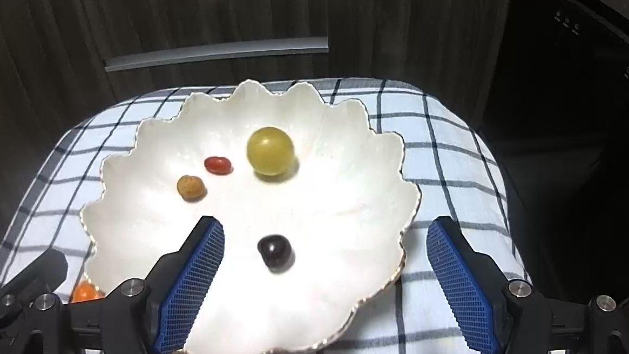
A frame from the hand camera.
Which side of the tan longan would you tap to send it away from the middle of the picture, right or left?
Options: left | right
right
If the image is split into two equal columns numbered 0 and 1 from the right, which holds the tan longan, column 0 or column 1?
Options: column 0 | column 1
column 1
